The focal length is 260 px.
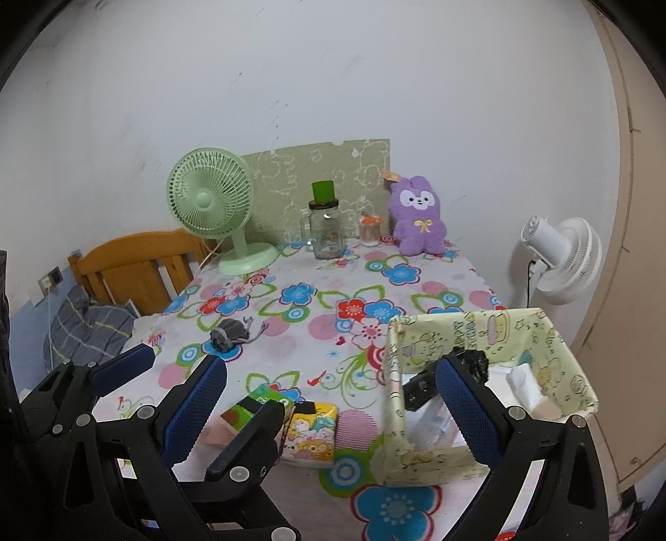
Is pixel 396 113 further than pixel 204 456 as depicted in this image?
Yes

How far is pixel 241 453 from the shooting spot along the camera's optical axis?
72 mm

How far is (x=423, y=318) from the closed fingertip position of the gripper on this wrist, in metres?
0.16

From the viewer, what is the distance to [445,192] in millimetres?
655

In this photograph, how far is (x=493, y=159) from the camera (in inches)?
22.94

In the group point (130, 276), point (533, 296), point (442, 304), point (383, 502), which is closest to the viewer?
point (383, 502)

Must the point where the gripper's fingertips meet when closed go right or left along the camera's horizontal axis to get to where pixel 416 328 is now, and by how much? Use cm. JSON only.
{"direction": "right", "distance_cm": 8.8}

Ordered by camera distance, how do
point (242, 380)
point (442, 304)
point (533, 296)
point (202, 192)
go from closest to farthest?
point (242, 380) < point (442, 304) < point (202, 192) < point (533, 296)

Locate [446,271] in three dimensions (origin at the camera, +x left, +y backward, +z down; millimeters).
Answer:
(-253, -522, -31)

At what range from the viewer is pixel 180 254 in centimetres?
76.5

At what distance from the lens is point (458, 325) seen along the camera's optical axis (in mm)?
249

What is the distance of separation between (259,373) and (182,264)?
642 millimetres

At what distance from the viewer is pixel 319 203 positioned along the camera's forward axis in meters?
0.57

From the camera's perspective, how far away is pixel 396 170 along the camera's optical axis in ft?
2.09

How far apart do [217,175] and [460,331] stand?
1.662ft

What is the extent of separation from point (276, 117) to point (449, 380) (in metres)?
0.72

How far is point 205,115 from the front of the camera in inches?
22.18

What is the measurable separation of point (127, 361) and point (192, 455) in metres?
0.18

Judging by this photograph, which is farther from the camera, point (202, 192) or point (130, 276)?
point (130, 276)

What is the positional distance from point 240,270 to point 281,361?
34.1 centimetres

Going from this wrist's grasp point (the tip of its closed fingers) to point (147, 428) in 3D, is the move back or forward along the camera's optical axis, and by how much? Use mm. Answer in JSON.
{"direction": "back", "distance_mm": 74}

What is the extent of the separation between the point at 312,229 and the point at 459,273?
1.154ft

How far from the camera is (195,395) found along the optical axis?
79 millimetres

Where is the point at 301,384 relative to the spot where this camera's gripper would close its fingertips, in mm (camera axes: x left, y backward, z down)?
(40, -186, 92)

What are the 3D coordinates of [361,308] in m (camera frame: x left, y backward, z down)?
(-0.054, -0.443, 0.041)

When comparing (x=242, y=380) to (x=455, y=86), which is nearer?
(x=242, y=380)

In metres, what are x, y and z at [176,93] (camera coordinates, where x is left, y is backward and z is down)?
(0.475, -0.513, -0.590)
